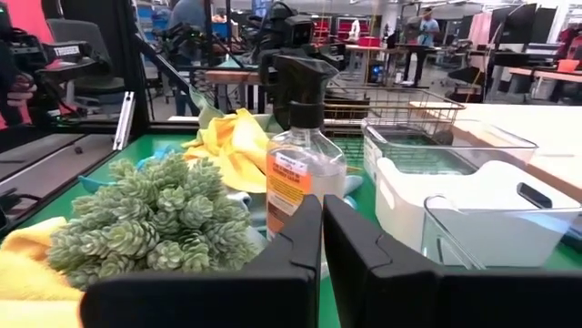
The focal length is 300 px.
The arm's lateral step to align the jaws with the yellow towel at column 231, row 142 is four inches to the left.
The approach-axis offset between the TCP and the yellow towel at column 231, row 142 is fifteen inches.
